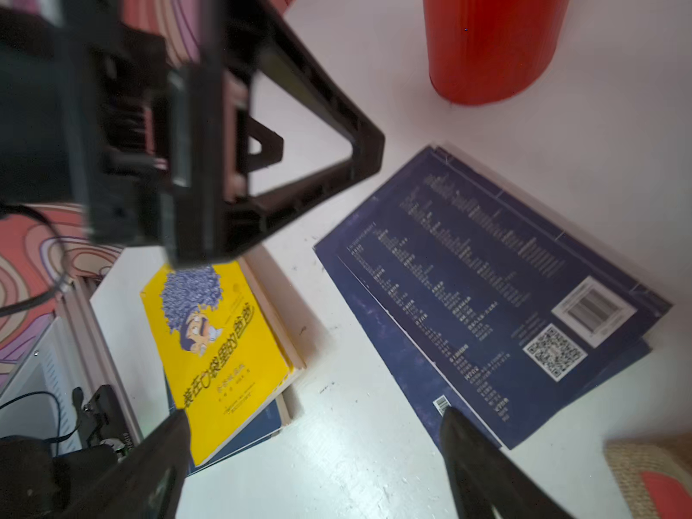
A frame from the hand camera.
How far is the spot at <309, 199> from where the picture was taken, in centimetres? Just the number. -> 10.7
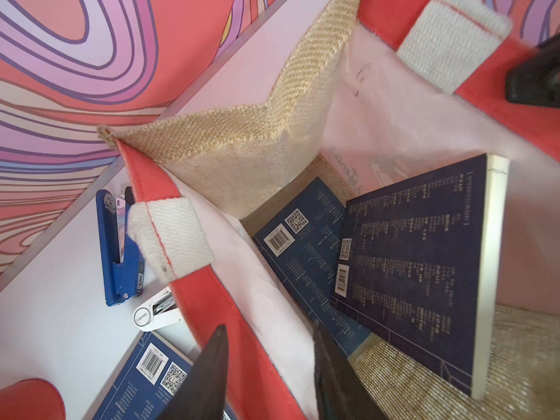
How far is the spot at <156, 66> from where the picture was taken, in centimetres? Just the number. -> 35.8
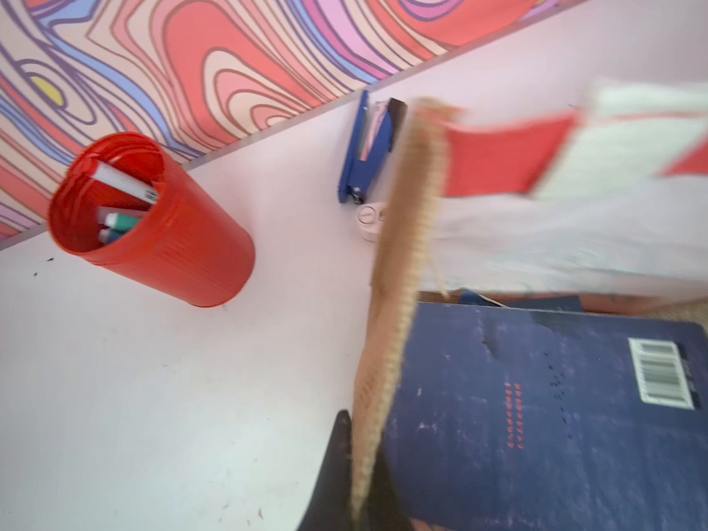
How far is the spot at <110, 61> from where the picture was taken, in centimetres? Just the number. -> 32.6
